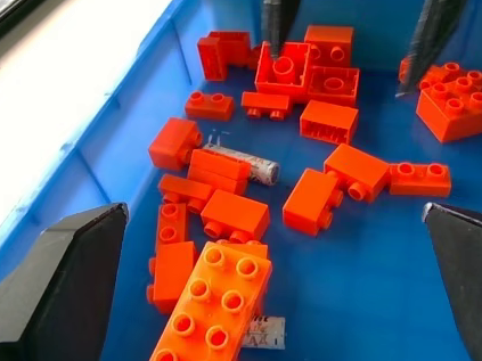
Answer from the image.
| the orange bricks seen at 316,80 width estimate | 29 mm |
| sensor-to-orange bricks seen at 316,80 distance | 275 mm |
